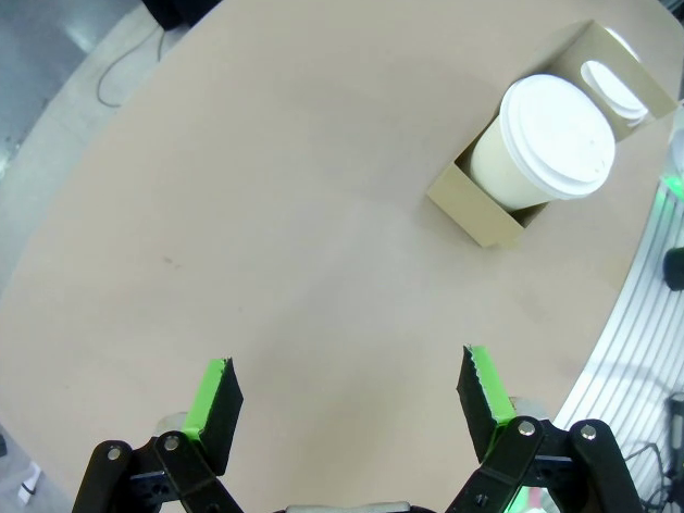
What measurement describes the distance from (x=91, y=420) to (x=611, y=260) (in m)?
0.63

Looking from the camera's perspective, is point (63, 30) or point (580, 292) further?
point (63, 30)

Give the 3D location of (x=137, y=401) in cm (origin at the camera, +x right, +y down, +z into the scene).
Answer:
(-21.3, 15.1, 35.3)

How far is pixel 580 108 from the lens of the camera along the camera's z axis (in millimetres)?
218

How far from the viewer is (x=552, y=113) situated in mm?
218

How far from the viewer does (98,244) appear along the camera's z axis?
371mm

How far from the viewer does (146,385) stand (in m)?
0.36

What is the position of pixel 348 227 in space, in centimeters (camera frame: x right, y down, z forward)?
(0.6, -2.8, 38.6)

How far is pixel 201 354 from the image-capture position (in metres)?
0.36

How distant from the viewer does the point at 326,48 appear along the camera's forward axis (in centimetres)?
41.1

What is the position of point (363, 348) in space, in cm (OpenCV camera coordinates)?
(2.1, 8.8, 37.2)

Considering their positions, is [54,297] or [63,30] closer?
[54,297]

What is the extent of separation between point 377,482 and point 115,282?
1.119ft

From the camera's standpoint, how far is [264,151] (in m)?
0.39

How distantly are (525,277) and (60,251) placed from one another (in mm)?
516

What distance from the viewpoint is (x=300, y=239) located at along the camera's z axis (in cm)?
38.2

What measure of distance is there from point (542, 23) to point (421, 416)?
1.748 ft

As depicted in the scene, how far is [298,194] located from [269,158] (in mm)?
50

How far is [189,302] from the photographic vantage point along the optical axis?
369mm

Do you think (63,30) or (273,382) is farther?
(63,30)

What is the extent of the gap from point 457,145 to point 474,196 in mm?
106
